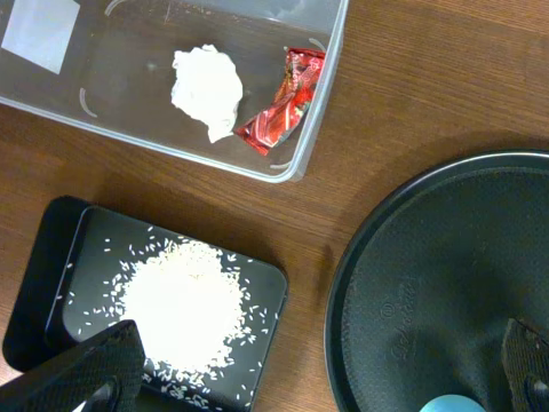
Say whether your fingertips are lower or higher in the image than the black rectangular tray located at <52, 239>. Lower
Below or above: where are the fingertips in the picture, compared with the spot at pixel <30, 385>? Above
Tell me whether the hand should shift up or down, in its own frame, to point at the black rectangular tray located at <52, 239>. Down
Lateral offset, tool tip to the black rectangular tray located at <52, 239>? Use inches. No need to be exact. Left by 12 inches
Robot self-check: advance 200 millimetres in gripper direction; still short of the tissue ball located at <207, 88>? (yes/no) Yes
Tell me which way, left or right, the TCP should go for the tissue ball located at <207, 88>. Left
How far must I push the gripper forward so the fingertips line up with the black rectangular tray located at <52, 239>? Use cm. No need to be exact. Roughly 27 centimetres
